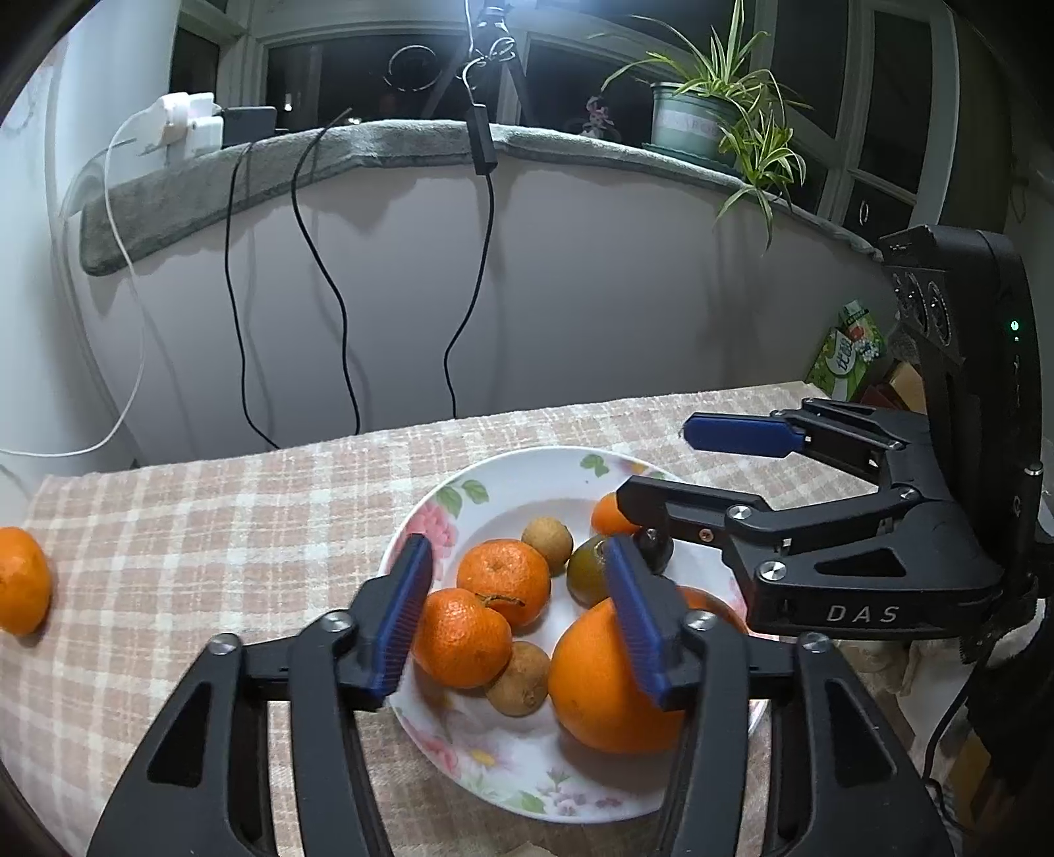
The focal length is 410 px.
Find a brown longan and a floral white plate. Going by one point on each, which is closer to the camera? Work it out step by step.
Brown longan: pixel (549, 542), depth ≈ 17.5 cm
Floral white plate: pixel (527, 475), depth ≈ 20.4 cm
Depths: 17.5 < 20.4
Answer: brown longan
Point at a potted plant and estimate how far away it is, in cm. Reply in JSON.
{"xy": [699, 126], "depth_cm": 36.0}
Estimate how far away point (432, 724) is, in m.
0.111
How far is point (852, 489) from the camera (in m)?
0.264
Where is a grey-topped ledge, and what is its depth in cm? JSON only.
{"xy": [396, 146], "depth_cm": 26.1}
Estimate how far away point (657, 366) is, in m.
0.544
